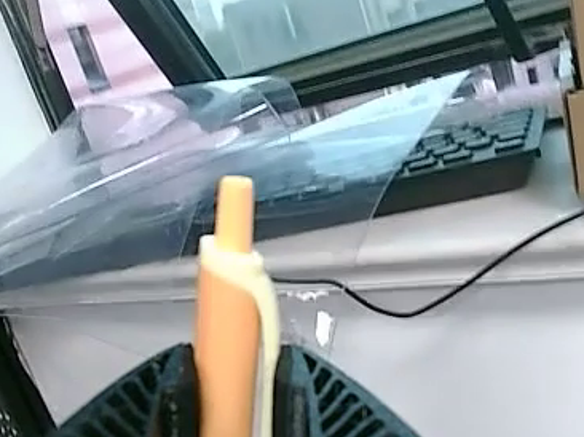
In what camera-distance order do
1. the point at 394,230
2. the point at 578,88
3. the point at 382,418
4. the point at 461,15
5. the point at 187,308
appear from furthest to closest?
the point at 461,15 → the point at 187,308 → the point at 394,230 → the point at 578,88 → the point at 382,418

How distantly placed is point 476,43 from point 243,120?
27.5 cm

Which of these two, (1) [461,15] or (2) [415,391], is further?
(1) [461,15]

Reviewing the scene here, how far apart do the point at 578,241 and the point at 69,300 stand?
352mm

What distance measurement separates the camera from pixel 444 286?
1.212 feet

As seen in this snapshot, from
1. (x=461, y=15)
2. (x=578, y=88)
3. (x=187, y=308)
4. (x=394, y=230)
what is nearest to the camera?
(x=578, y=88)

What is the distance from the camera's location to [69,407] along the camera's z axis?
66.4 centimetres

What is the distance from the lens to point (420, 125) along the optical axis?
1.432 ft

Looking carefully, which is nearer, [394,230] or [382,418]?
[382,418]

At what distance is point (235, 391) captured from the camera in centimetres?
12.9

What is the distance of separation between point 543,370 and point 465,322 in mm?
47

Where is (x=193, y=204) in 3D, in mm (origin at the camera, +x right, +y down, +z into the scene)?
(-64, -9, 469)

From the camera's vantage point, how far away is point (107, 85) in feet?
2.630

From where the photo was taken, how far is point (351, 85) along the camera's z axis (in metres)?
0.772

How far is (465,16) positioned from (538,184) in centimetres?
38.6

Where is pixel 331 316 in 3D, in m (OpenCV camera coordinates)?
(0.023, 0.058, 0.425)

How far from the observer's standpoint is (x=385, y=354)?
1.411ft

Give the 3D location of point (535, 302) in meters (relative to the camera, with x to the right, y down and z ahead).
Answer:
(0.123, 0.043, 0.365)

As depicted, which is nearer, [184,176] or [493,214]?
[493,214]

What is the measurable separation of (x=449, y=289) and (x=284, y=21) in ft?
1.698

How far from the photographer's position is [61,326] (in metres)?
0.607

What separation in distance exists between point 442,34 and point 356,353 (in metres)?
0.395

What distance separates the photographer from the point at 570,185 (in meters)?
0.355
